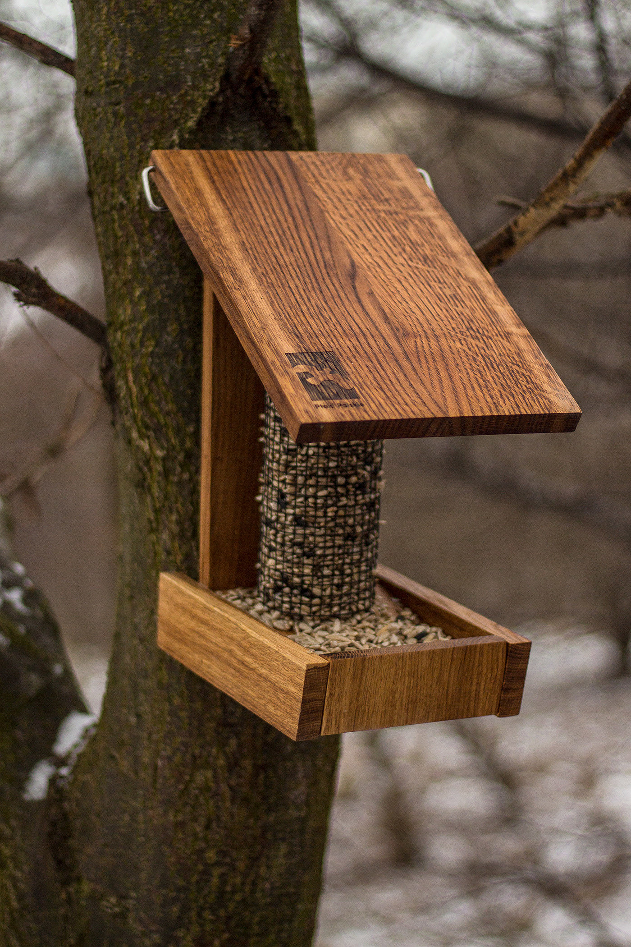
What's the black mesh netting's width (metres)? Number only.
0.076

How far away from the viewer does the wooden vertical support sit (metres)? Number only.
0.888

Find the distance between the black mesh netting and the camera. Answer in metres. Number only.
0.851

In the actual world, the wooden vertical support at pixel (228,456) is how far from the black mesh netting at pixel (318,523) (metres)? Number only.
0.084

